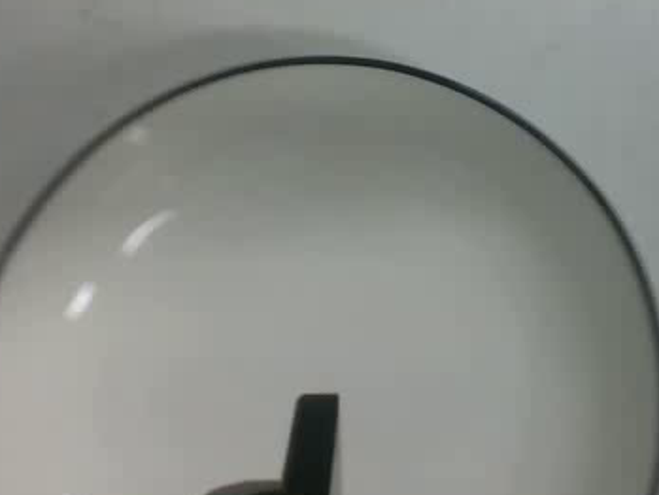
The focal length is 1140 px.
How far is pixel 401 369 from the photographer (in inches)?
12.47

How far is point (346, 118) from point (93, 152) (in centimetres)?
6.9

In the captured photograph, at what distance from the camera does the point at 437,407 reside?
31.6 cm

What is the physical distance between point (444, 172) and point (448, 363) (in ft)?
0.176

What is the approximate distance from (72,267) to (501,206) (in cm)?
11.9

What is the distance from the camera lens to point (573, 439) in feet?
1.038

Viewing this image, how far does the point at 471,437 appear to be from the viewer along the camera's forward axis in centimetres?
31.6

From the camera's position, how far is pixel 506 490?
12.38 inches

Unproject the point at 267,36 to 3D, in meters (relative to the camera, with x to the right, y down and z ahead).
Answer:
(-0.018, -0.060, 0.327)

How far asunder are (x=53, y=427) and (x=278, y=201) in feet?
0.277

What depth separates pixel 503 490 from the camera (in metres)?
0.314

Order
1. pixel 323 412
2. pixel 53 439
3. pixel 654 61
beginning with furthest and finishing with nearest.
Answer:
pixel 654 61 → pixel 53 439 → pixel 323 412

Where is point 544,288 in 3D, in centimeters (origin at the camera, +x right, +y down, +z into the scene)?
(6.1, 1.2, 32.0)

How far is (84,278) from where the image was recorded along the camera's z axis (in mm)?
311

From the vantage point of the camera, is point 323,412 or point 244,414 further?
point 244,414

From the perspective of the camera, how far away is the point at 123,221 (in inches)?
12.32

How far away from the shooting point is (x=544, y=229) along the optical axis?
0.320 m

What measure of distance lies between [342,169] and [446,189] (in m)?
0.030

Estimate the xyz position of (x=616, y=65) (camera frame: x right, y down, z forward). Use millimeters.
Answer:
(85, -54, 332)

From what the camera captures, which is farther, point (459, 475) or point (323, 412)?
point (459, 475)

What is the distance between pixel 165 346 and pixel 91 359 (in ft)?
0.064

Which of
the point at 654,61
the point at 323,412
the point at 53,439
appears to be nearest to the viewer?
the point at 323,412
